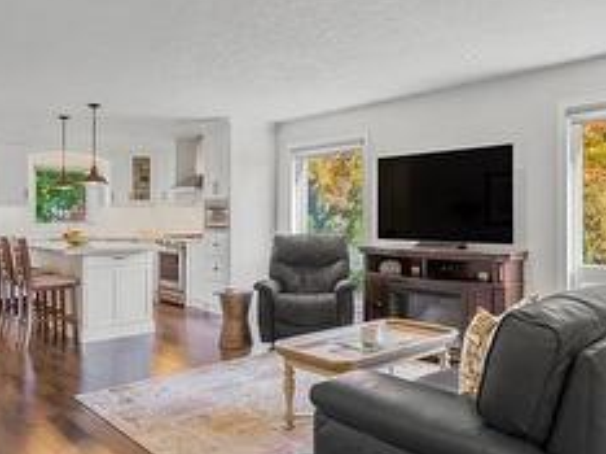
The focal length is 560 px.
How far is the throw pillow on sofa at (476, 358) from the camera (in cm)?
200.8
